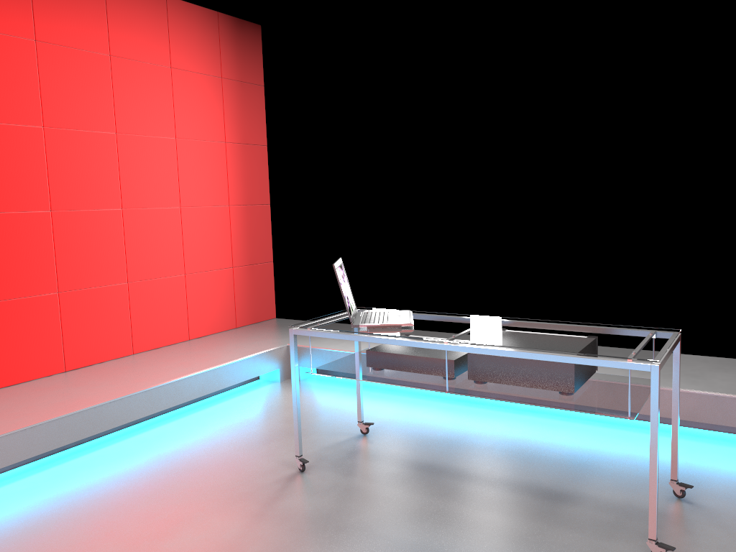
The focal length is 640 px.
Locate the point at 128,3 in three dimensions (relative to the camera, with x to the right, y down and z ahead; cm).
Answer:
(-161, -182, 427)

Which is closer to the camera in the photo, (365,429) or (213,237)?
(365,429)

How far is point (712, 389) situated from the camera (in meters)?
3.18

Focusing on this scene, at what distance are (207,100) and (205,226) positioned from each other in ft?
3.16

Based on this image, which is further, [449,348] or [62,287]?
[62,287]

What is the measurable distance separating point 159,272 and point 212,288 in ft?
1.74

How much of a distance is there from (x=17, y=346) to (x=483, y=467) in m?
2.73

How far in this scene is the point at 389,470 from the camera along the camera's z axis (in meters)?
2.95

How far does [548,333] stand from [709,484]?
3.24 feet

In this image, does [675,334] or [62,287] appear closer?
[675,334]

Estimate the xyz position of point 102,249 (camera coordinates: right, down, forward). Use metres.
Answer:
(-1.74, -0.18, 4.17)

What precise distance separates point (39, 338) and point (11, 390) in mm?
359

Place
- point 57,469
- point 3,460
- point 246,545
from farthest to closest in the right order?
point 57,469
point 3,460
point 246,545

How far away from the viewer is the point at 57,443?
3.10 meters

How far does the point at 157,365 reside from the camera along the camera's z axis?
407cm

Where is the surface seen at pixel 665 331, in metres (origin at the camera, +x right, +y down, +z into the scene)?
(1.17, 0.22, 2.49)

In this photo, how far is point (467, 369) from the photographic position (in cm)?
276

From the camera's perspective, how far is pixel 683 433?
3.28 m

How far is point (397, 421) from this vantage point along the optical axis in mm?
3600

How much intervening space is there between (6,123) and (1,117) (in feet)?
0.15

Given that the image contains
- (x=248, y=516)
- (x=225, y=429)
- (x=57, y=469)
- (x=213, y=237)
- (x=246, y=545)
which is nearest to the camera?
(x=246, y=545)

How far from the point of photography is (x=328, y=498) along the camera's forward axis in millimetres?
2686

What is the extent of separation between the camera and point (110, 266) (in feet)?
13.8
